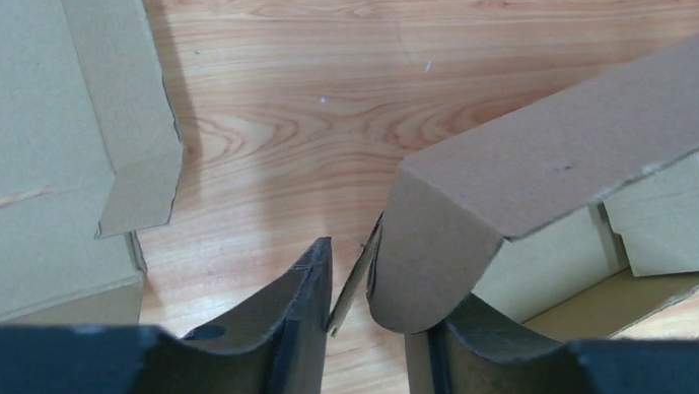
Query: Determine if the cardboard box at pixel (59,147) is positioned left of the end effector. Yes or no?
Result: yes
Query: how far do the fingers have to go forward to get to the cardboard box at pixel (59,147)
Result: 7.1cm
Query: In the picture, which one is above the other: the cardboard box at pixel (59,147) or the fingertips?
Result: the cardboard box at pixel (59,147)
